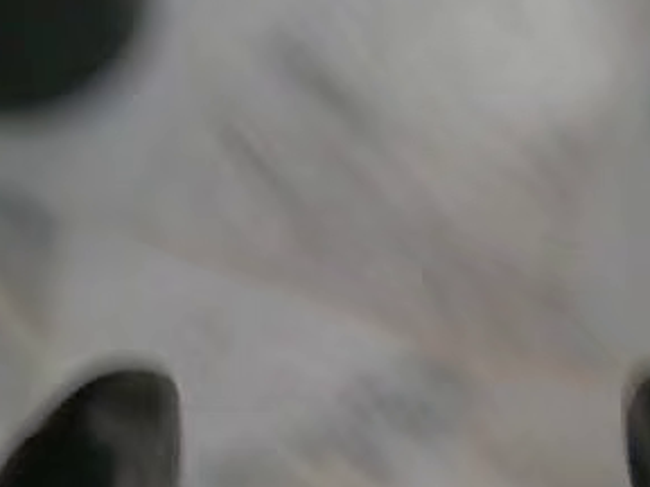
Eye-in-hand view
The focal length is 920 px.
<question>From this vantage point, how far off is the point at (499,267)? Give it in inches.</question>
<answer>~28.4 inches</answer>
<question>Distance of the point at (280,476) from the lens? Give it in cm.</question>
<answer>~65.3 centimeters</answer>
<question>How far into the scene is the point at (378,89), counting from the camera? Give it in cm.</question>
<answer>~77.2 centimeters</answer>
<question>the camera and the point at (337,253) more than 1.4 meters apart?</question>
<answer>No</answer>
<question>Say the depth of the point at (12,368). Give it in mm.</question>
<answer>~688 millimeters</answer>
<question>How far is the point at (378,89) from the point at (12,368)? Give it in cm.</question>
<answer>~37.2 centimeters</answer>
